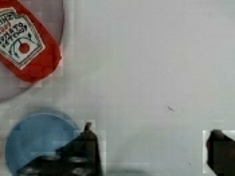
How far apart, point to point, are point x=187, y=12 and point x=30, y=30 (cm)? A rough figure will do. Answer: 22 cm
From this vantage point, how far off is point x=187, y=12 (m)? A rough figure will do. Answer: 0.56 m
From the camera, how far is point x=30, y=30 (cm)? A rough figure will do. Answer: 47 cm
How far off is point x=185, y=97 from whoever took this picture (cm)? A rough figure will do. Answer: 56 cm
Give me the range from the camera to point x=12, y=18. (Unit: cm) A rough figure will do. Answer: 46 cm
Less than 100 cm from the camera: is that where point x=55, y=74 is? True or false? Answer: True
